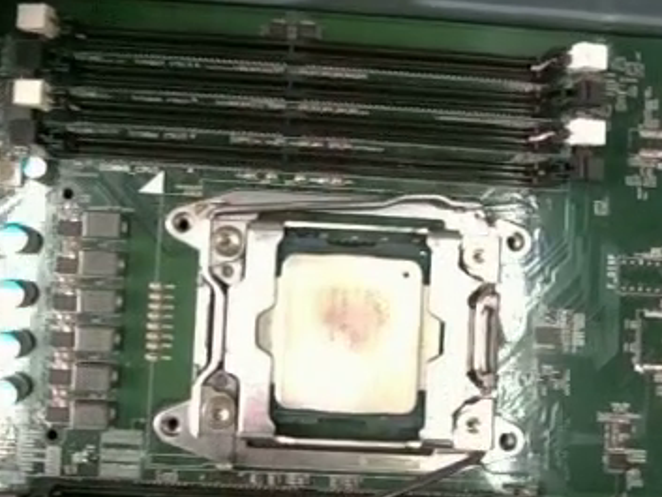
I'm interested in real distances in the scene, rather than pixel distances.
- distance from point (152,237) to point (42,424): 0.06 m
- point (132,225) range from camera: 0.20 m
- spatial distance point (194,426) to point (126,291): 0.04 m
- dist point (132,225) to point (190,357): 0.04 m
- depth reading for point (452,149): 0.21 m
